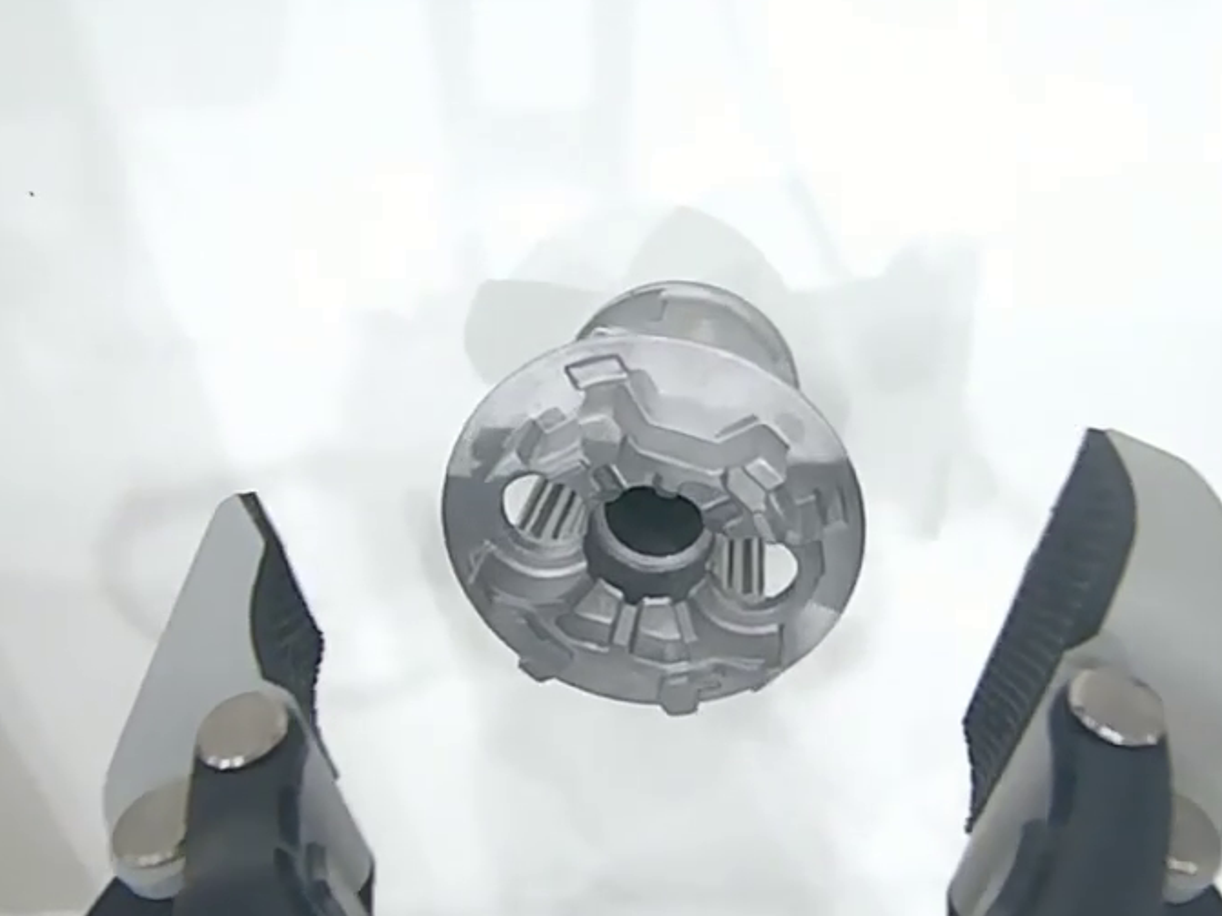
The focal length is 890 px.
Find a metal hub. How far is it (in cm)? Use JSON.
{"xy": [631, 427], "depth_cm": 10.9}
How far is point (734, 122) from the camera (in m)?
0.14
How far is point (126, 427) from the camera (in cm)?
17.5
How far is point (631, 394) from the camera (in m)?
0.11
